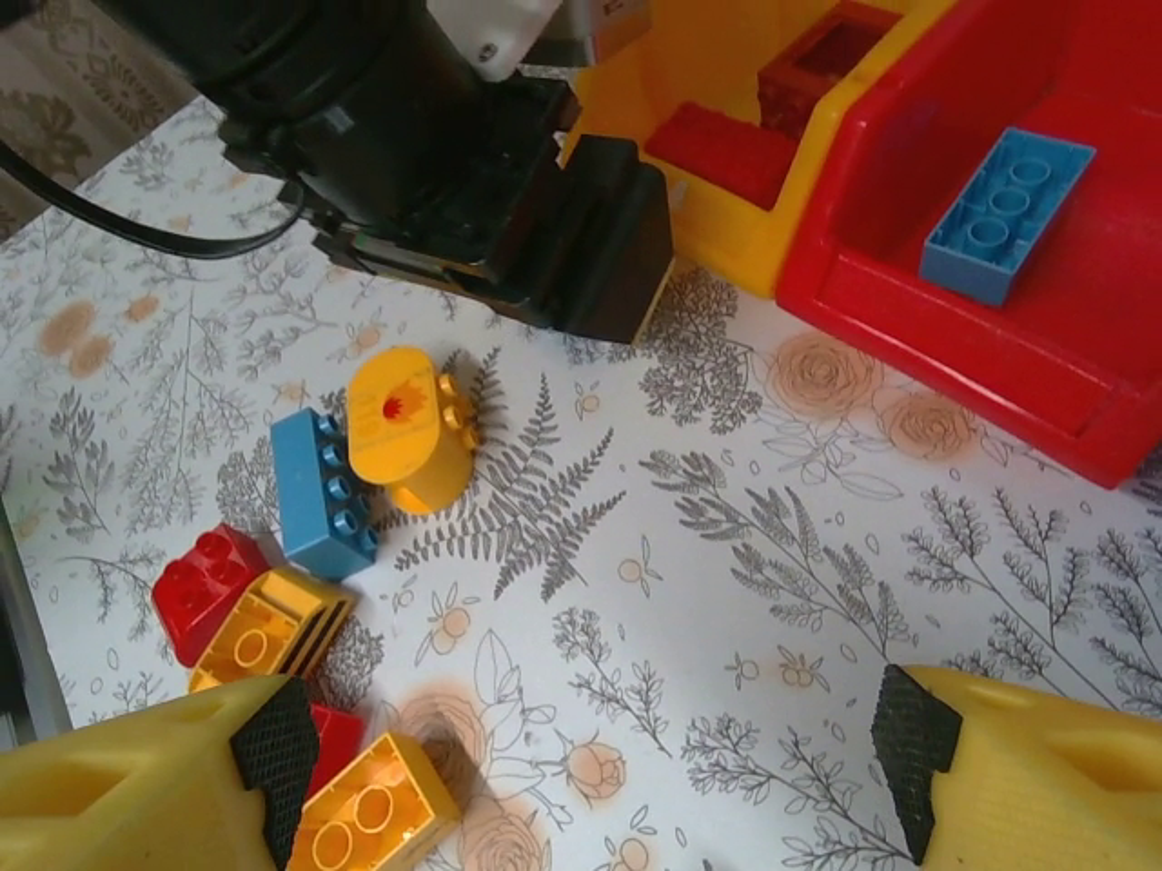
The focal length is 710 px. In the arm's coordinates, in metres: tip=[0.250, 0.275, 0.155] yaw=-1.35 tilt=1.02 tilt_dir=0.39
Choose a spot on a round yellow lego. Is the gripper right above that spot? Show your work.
Round yellow lego: at (411, 429)
Going straight down, the gripper lands at: (720, 797)
Offset right in the image ~ -0.098 m
Offset up in the image ~ 0.125 m
Image right, in the arm's axes = (cos(yaw), sin(yaw)) = (cos(-1.35), sin(-1.35)) = (0.219, -0.976)
Image up, in the arm's axes = (-sin(yaw), cos(yaw)) = (0.976, 0.219)
Move = offset right * image right + offset up * image up = -0.098 * (0.219, -0.976) + 0.125 * (0.976, 0.219) = (0.101, 0.123) m
New position = tip + move = (0.250, 0.275) + (0.101, 0.123) = (0.351, 0.398) m
Distance to move = sqrt(0.101**2 + 0.123**2) = 0.159 m
Lined up (within 0.02 m)? 0.159 >= 0.02, so no
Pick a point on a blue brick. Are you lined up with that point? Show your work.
Blue brick: at (325, 489)
Going straight down, the gripper lands at: (720, 797)
Offset right in the image ~ -0.133 m
Offset up in the image ~ 0.107 m
Image right, in the arm's axes = (cos(yaw), sin(yaw)) = (cos(-1.35), sin(-1.35)) = (0.219, -0.976)
Image up, in the arm's axes = (-sin(yaw), cos(yaw)) = (0.976, 0.219)
Move = offset right * image right + offset up * image up = -0.133 * (0.219, -0.976) + 0.107 * (0.976, 0.219) = (0.075, 0.153) m
New position = tip + move = (0.250, 0.275) + (0.075, 0.153) = (0.325, 0.428) m
Distance to move = sqrt(0.075**2 + 0.153**2) = 0.170 m
Lined up (within 0.02 m)? 0.170 >= 0.02, so no
